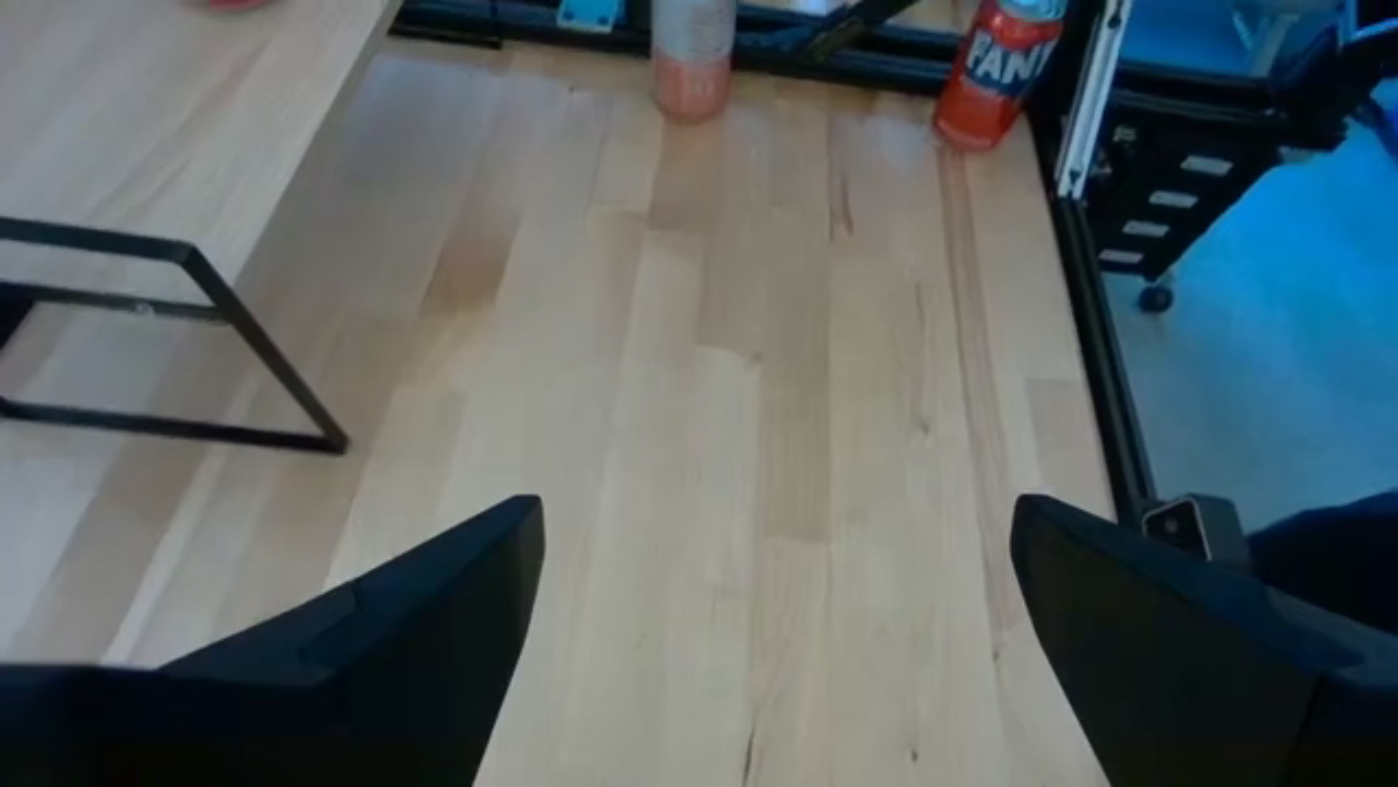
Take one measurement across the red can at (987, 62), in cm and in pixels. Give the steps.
Actual size ≈ 5.9 cm
Opposite edges: (961, 50), (1031, 82)
Apparent size = sqrt((1031 - 961)^2 + (82 - 50)^2) = 77 px
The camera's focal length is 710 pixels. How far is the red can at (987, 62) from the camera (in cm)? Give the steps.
Distance from the camera = focal length * actual size / apparent size = 710 * 5.9 / 77 = 54.4 cm
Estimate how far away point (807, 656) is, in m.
0.390
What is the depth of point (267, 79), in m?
0.367
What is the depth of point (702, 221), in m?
0.541
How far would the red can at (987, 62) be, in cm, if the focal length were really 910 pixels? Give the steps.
Distance from the camera = focal length * actual size / apparent size = 910 * 5.9 / 77 = 69.7 cm
